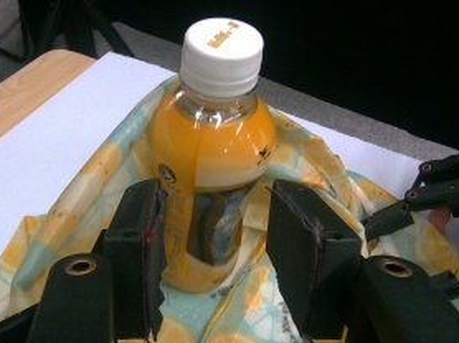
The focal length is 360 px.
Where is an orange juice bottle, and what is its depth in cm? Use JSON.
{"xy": [210, 129], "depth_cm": 14.3}
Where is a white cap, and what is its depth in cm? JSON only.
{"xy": [223, 43], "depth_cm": 12.9}
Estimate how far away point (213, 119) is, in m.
0.143
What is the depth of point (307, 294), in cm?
7.9
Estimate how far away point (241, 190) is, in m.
0.163
